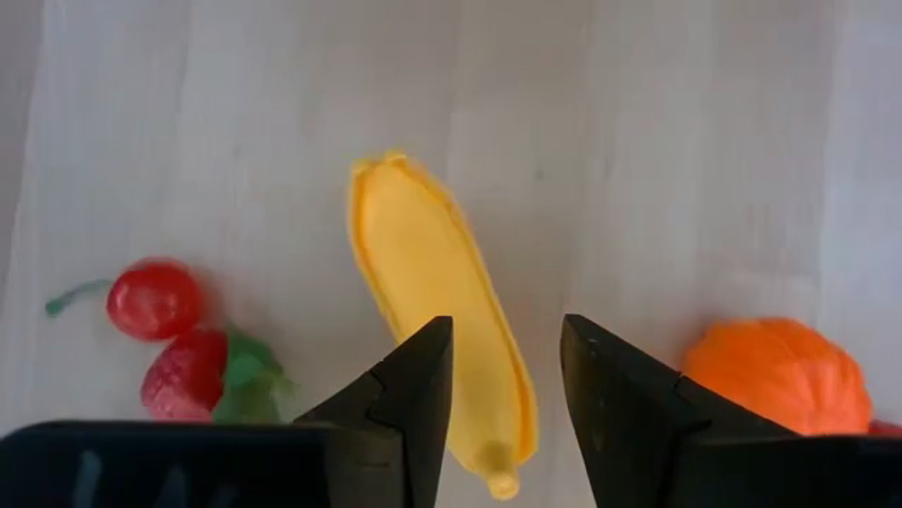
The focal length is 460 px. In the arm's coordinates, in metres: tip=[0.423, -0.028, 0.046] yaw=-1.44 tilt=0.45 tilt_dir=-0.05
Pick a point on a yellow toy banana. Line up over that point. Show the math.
Yellow toy banana: pixel (420, 265)
Going straight down, the gripper lands at: (490, 334)
Offset right in the picture ≈ -0.019 m
Offset up in the picture ≈ 0.019 m
Picture right, in the arm's axes = (cos(yaw), sin(yaw)) = (cos(-1.44), sin(-1.44)) = (0.130, -0.991)
Picture up, in the arm's axes = (-sin(yaw), cos(yaw)) = (0.991, 0.130)
Move = offset right · picture right + offset up · picture up = -0.019 · (0.130, -0.991) + 0.019 · (0.991, 0.130) = (0.016, 0.021) m
New position = tip + move = (0.423, -0.028) + (0.016, 0.021) = (0.439, -0.007) m
Distance to move = √(0.016² + 0.021²) = 0.026 m
Already lined up (within 0.02 m)? 0.026 ≥ 0.02, so no
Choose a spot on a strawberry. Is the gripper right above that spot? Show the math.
Strawberry: pixel (183, 378)
Going straight down, the gripper lands at: (490, 334)
Offset right in the picture ≈ -0.082 m
Offset up in the picture ≈ -0.011 m
Picture right, in the arm's axes = (cos(yaw), sin(yaw)) = (cos(-1.44), sin(-1.44)) = (0.130, -0.991)
Picture up, in the arm's axes = (-sin(yaw), cos(yaw)) = (0.991, 0.130)
Move = offset right · picture right + offset up · picture up = -0.082 · (0.130, -0.991) + (-0.011) · (0.991, 0.130) = (-0.022, 0.080) m
New position = tip + move = (0.423, -0.028) + (-0.022, 0.080) = (0.401, 0.052) m
Distance to move = √((-0.022)² + 0.080²) = 0.083 m
Lined up (within 0.02 m)? 0.083 ≥ 0.02, so no
